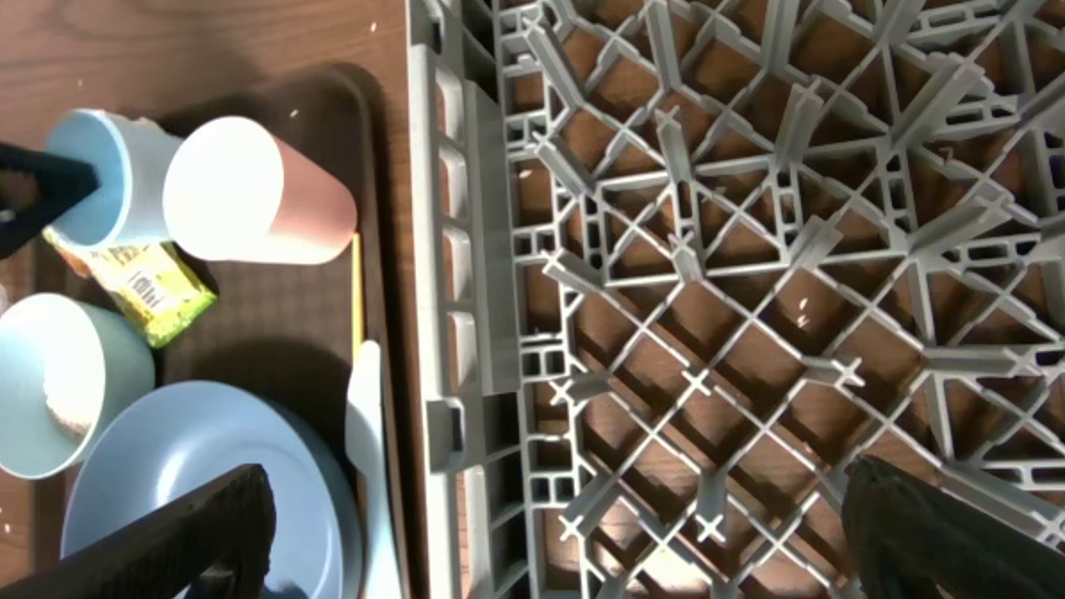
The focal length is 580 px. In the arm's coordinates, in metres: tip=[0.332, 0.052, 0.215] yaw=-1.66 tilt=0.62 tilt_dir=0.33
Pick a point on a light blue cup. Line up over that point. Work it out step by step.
Light blue cup: at (123, 147)
Spot straight below the gripper: (669, 418)
Offset right in the image ≈ -0.292 m
Offset up in the image ≈ 0.147 m
Image right, in the arm's axes = (cos(yaw), sin(yaw)) = (cos(-1.66), sin(-1.66)) = (-0.089, -0.996)
Image up, in the arm's axes = (-sin(yaw), cos(yaw)) = (0.996, -0.089)
Move = offset right × image right + offset up × image up = -0.292 × (-0.089, -0.996) + 0.147 × (0.996, -0.089) = (0.172, 0.278) m
New position = tip + move = (0.332, 0.052) + (0.172, 0.278) = (0.504, 0.330) m
Distance to move = √(0.172² + 0.278²) = 0.327 m
Lined up before the move (within 0.02 m)? 0.327 ≥ 0.02, so no
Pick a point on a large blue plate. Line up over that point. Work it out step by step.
Large blue plate: at (198, 430)
Spot straight below the gripper: (669, 418)
Offset right in the image ≈ -0.299 m
Offset up in the image ≈ -0.017 m
Image right, in the arm's axes = (cos(yaw), sin(yaw)) = (cos(-1.66), sin(-1.66)) = (-0.089, -0.996)
Image up, in the arm's axes = (-sin(yaw), cos(yaw)) = (0.996, -0.089)
Move = offset right × image right + offset up × image up = -0.299 × (-0.089, -0.996) + (-0.017) × (0.996, -0.089) = (0.010, 0.299) m
New position = tip + move = (0.332, 0.052) + (0.010, 0.299) = (0.342, 0.351) m
Distance to move = √(0.010² + 0.299²) = 0.299 m
Lined up before the move (within 0.02 m)? 0.299 ≥ 0.02, so no
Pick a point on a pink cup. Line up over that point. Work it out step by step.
Pink cup: at (255, 204)
Spot straight below the gripper: (669, 418)
Offset right in the image ≈ -0.203 m
Offset up in the image ≈ 0.108 m
Image right, in the arm's axes = (cos(yaw), sin(yaw)) = (cos(-1.66), sin(-1.66)) = (-0.089, -0.996)
Image up, in the arm's axes = (-sin(yaw), cos(yaw)) = (0.996, -0.089)
Move = offset right × image right + offset up × image up = -0.203 × (-0.089, -0.996) + 0.108 × (0.996, -0.089) = (0.126, 0.193) m
New position = tip + move = (0.332, 0.052) + (0.126, 0.193) = (0.458, 0.245) m
Distance to move = √(0.126² + 0.193²) = 0.230 m
Lined up before the move (within 0.02 m)? 0.230 ≥ 0.02, so no
